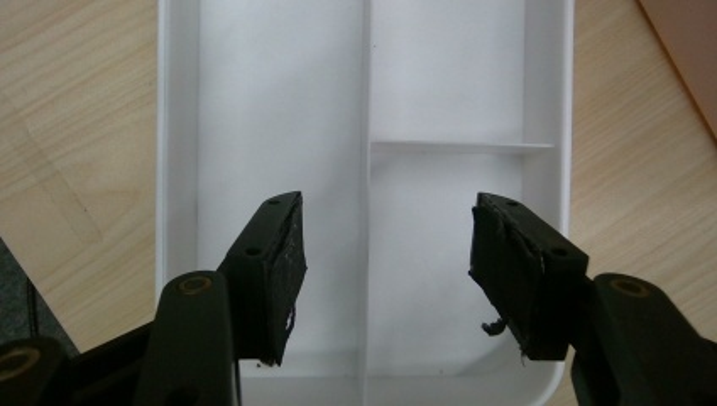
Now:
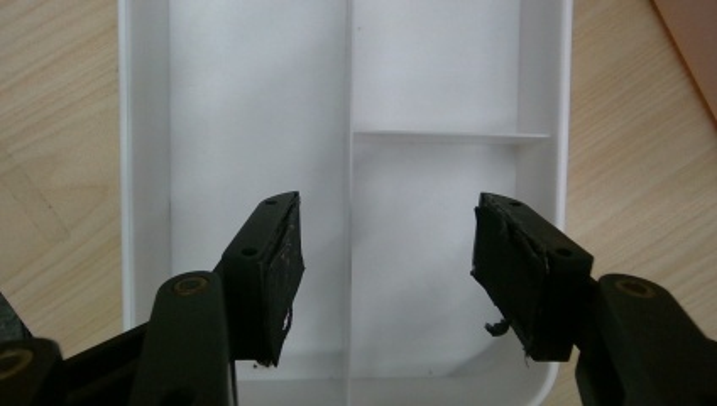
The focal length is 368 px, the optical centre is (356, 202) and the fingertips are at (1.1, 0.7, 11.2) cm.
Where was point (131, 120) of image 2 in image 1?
[167, 129]
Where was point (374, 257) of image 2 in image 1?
[389, 259]
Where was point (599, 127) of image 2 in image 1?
[601, 138]
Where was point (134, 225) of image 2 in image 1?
[167, 226]
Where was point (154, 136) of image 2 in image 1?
[185, 143]
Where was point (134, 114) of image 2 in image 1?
[169, 123]
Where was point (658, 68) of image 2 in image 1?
[656, 83]
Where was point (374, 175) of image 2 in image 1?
[390, 182]
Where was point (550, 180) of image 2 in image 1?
[554, 187]
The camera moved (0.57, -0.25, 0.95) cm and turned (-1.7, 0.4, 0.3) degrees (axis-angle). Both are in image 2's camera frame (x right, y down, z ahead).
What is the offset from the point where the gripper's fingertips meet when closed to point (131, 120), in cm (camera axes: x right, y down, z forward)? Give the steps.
Same point in image 1: (167, 129)
Lens distortion: small
Without the rotation = (167, 129) rotated by (1.7, -0.4, -0.3) degrees = (162, 118)
Shift in x = 162 - 131 = 31 px
Pixels from centre = 162 - 356 = -194 px
Depth = (focal length × move right - pixels from centre × move ahead) / shift = (368 × 0.57 - (-194) × 0.95) / 31 = (209.76 - (-184.3)) / 31 = 394.06 / 31 = 12.7 cm
Right of the camera = (x - centre x) × depth / focal length = (131 - 356) × 12.7 / 368 = -7.8 cm
Down from the camera = (y - centre y) × depth / focal length = (120 - 202) × 12.7 / 368 = -2.8 cm
From the fingertips = (right, down, depth) - fingertips = (-7.8, -2.8, 12.7) - (1.1, 0.7, 11.2) = (-8.9, -3.5, 1.5) cm
Is that point where the fingertips would close? no
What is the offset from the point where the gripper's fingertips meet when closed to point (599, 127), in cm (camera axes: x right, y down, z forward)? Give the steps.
Same point in image 1: (601, 138)
Lens distortion: small
Without the rotation = (601, 138) rotated by (1.7, -0.4, -0.3) degrees = (598, 126)
Shift in x = 598 - 599 = -1 px, too small to triangulate
Depth ≈ 16.4 cm
Right of the camera ≈ 11.0 cm
Down from the camera ≈ -3.4 cm
From the fingertips = (right, down, depth) - fingertips = (11.0, -3.4, 16.4) - (1.1, 0.7, 11.2) = (9.9, -4.1, 5.2) cm
Is that point where the fingertips would close? no
